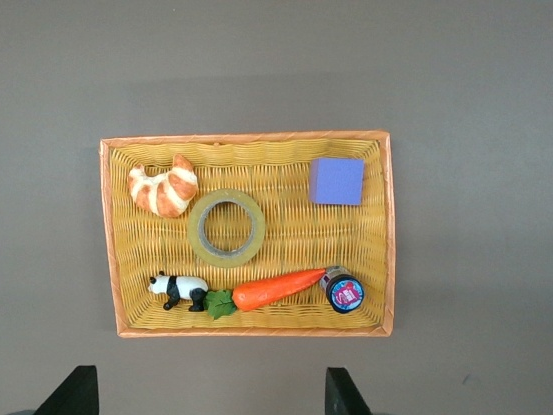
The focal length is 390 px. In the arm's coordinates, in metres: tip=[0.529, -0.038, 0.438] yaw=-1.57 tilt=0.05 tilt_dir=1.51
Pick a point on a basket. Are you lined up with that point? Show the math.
Basket: at (309, 235)
Spot straight below the gripper: (242, 264)
Gap right in the picture: about 0.101 m
Gap up in the picture: about 0.037 m
Picture right, in the arm's axes = (cos(yaw), sin(yaw)) = (cos(-1.57), sin(-1.57)) = (0.001, -1.000)
Picture up, in the arm's axes = (-sin(yaw), cos(yaw)) = (1.000, 0.001)
Move = gap right * picture right + gap up * picture up = 0.101 * (0.001, -1.000) + 0.037 * (1.000, 0.001) = (0.037, -0.101) m
New position = tip + move = (0.529, -0.038) + (0.037, -0.101) = (0.566, -0.139) m
Length of the move = sqrt(0.037^2 + (-0.101)^2) = 0.108 m
Lined up (within 0.02 m)? 0.108 >= 0.02, so no
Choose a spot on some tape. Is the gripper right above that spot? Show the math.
Tape: at (223, 259)
Spot straight below the gripper: (242, 264)
Gap right in the picture: about -0.027 m
Gap up in the picture: about 0.007 m
Picture right, in the arm's axes = (cos(yaw), sin(yaw)) = (cos(-1.57), sin(-1.57)) = (0.001, -1.000)
Picture up, in the arm's axes = (-sin(yaw), cos(yaw)) = (1.000, 0.001)
Move = gap right * picture right + gap up * picture up = -0.027 * (0.001, -1.000) + 0.007 * (1.000, 0.001) = (0.007, 0.027) m
New position = tip + move = (0.529, -0.038) + (0.007, 0.027) = (0.536, -0.011) m
Length of the move = sqrt(0.007^2 + 0.027^2) = 0.028 m
Lined up (within 0.02 m)? 0.028 >= 0.02, so no
